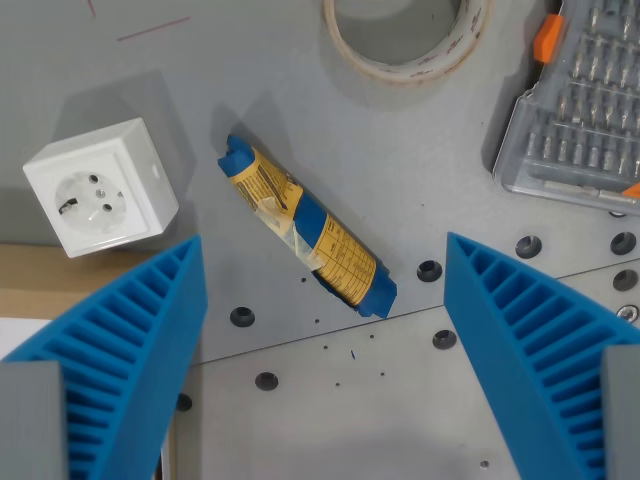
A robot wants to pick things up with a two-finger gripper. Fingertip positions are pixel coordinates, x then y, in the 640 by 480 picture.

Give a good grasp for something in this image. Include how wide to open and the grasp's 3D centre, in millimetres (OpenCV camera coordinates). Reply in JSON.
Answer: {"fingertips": [[75, 118], [130, 246]], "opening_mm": 85, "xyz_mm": [-135, -38, 376]}

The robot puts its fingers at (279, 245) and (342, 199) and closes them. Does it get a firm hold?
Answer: Yes

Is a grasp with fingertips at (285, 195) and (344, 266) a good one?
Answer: No

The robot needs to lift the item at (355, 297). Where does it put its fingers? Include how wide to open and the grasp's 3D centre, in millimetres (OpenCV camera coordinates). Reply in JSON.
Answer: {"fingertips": [[284, 247], [337, 200]], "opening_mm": 49, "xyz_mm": [-8, -15, 401]}

